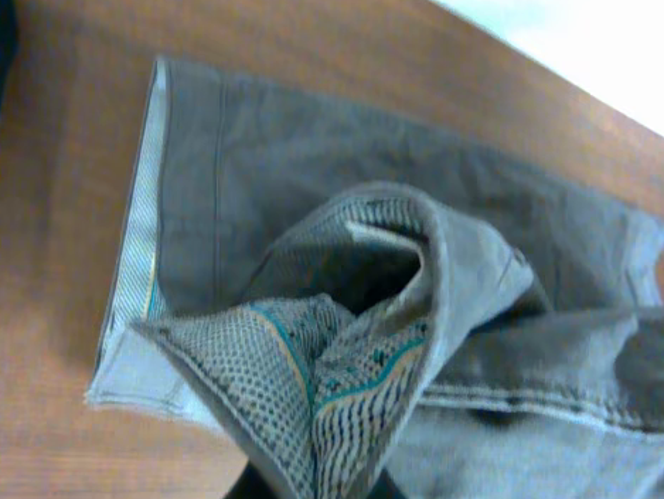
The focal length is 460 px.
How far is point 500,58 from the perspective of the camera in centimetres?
43.6

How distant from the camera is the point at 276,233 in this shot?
308 millimetres

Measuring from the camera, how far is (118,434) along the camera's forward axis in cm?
24.8

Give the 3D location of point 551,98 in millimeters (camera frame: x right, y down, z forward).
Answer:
(219, -151, 462)

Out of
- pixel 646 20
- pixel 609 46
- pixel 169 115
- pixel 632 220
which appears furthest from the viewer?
pixel 632 220

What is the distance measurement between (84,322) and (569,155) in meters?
0.450

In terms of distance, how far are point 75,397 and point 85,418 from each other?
13 mm

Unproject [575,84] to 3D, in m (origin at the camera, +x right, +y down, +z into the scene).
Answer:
(0.255, -0.173, 0.485)

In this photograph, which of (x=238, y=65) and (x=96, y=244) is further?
(x=238, y=65)

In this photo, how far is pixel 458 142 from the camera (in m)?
0.396

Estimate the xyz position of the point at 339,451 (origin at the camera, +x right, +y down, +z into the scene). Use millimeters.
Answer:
(1, 30, 68)

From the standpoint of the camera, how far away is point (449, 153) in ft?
1.277

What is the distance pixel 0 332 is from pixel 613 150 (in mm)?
562

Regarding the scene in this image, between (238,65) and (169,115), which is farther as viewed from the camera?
(238,65)

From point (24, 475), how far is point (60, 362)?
5.7cm

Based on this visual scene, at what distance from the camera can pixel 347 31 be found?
36.0cm

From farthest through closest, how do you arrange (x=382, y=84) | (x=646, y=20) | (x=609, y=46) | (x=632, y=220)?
1. (x=632, y=220)
2. (x=609, y=46)
3. (x=646, y=20)
4. (x=382, y=84)

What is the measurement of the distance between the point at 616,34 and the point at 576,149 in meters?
0.106

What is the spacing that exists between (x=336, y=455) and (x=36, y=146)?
26.2 centimetres

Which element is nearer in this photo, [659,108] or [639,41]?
[639,41]

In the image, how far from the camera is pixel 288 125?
0.324 meters

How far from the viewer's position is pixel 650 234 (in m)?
0.503

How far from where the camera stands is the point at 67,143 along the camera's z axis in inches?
10.15
